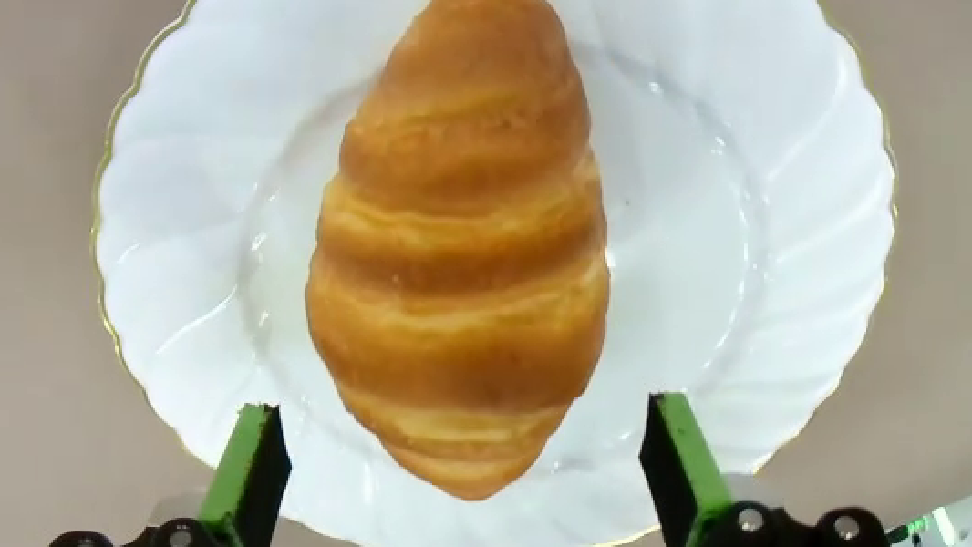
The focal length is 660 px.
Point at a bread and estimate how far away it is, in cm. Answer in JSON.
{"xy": [458, 232], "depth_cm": 12.4}
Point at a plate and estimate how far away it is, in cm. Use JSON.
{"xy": [724, 152], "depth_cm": 14.9}
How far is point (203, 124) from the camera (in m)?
0.144
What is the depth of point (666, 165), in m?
0.153
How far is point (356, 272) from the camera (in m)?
0.133
